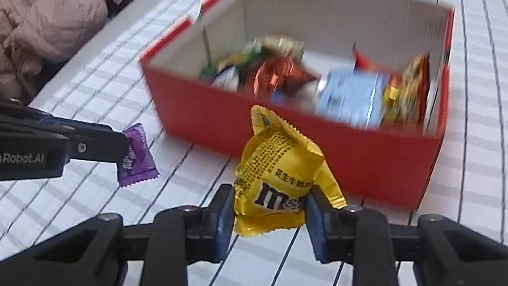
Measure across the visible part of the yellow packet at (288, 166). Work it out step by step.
Actual size ≈ 4.2 cm
Edge pixels: (286, 122), (291, 227)
Size in the image = sqrt((291 - 286)^2 + (227 - 122)^2) = 105 px
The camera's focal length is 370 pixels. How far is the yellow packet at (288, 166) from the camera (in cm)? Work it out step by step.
Distance from the camera = focal length * actual size / size in the image = 370 * 4.2 / 105 = 14.8 cm
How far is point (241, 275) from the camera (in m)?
0.285
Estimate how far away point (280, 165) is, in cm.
13.7
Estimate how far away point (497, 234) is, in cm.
28.2
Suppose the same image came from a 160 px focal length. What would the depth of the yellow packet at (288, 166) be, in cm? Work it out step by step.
Distance from the camera = focal length * actual size / size in the image = 160 * 4.2 / 105 = 6.4 cm
